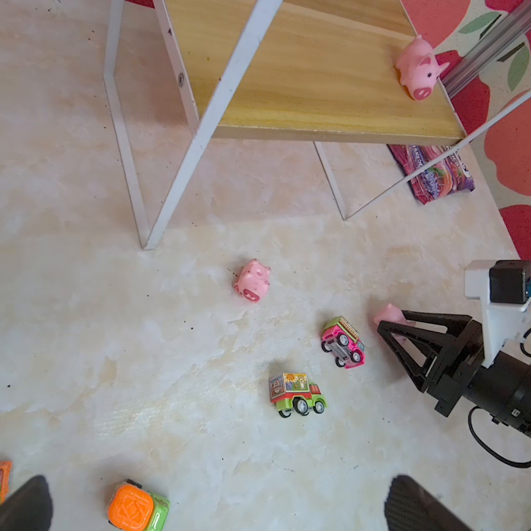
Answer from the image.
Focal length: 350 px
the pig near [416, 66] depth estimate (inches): 12
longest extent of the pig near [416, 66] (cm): 4
